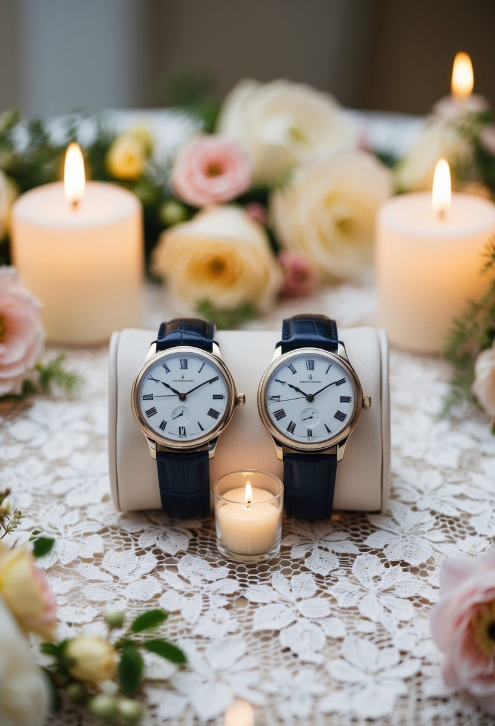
(1) How wide must the gripper open to fit around the navy blue leather strap near (309, 466)?
Solution: 19 mm
(2) How wide does the hand have to open to take the wristwatch near (310, 411)?
Solution: 40 mm
(3) Order the wristwatch near (310, 411) and the pillar candle near (81, 260) by distance to the camera: which is closest?
Solution: the wristwatch
